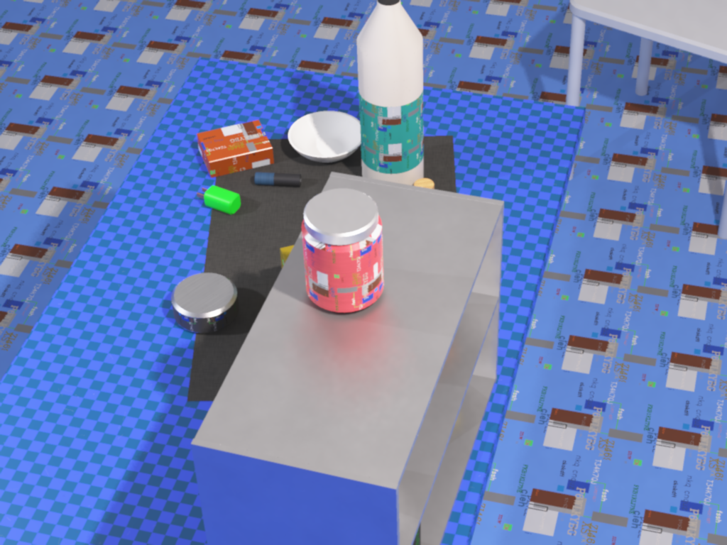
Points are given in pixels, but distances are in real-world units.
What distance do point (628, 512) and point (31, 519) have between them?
4.227ft

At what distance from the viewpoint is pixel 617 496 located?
2685mm

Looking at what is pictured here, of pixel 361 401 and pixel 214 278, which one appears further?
pixel 214 278

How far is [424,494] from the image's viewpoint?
1.52 meters

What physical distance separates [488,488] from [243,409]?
4.419ft

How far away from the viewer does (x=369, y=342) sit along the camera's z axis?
1.49 meters

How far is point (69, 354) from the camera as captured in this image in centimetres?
189.6

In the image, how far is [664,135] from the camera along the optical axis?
136.36 inches

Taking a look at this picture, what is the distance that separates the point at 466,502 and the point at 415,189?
0.36m

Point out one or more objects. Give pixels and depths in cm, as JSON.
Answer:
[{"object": "can", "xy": [204, 302], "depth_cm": 190.7}, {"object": "jar", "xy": [343, 250], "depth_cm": 146.3}]

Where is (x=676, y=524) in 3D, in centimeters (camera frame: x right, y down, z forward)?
(55.2, 44.5, 263.5)

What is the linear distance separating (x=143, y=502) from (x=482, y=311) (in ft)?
1.47

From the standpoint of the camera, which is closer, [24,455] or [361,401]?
[361,401]

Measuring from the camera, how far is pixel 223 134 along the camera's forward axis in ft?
7.15

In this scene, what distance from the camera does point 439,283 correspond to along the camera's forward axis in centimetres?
155.4

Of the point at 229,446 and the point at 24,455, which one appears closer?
the point at 229,446

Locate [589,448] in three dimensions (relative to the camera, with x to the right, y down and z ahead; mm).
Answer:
(420, 326, 2771)

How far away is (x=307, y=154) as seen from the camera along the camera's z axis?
213.7cm
